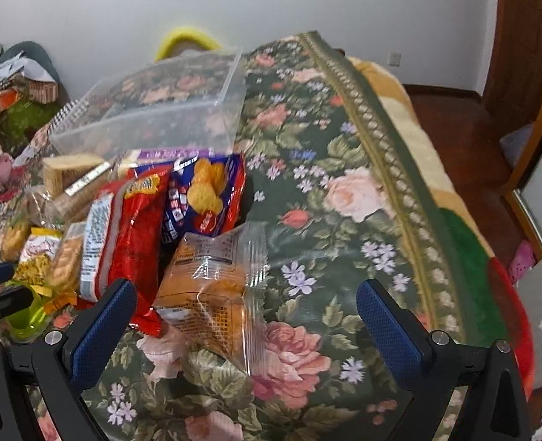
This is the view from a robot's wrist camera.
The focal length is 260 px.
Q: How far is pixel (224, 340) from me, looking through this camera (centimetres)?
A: 10.8 cm
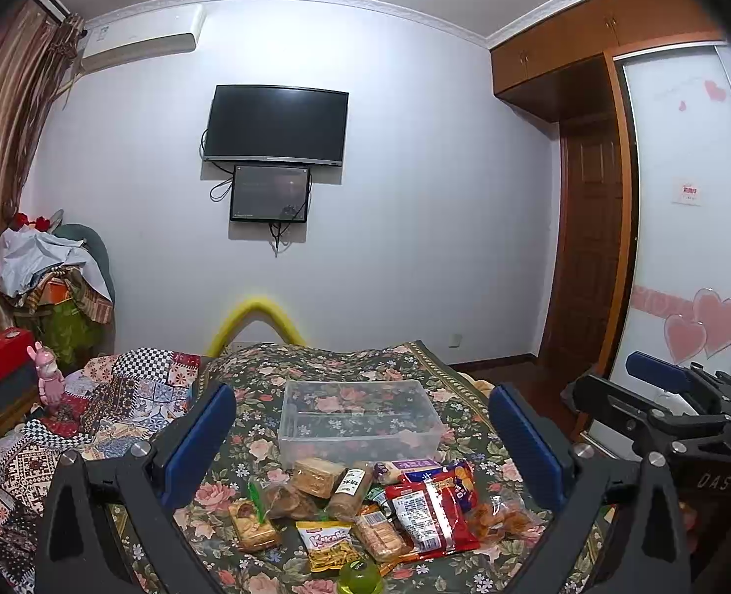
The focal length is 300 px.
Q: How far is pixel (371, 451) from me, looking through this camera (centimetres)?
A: 41.2 cm
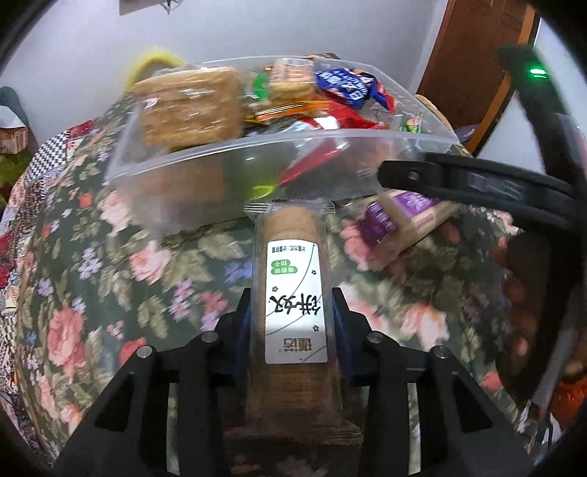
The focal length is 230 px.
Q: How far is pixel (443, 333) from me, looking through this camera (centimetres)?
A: 11.3 cm
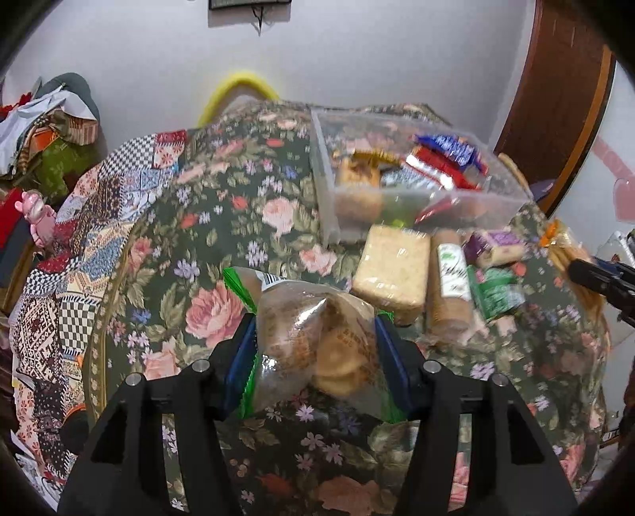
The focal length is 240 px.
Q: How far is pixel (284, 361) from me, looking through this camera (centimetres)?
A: 8.8 cm
